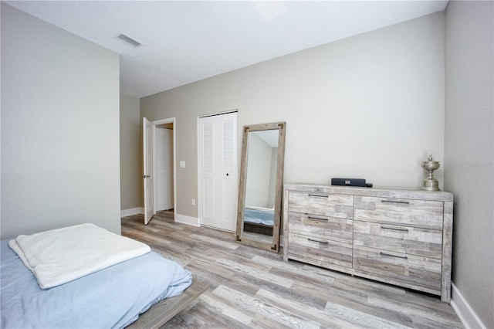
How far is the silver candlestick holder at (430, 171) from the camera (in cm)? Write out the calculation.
Edges: (431, 154), (431, 191)
Physical size ≈ 35.9 cm
Size in pixels = 191 − 154 = 37 px
Focal length ≈ 200 px
Depth = focal length × physical size ÷ size in pixels = 200 × 35.9 ÷ 37 = 194.1 cm
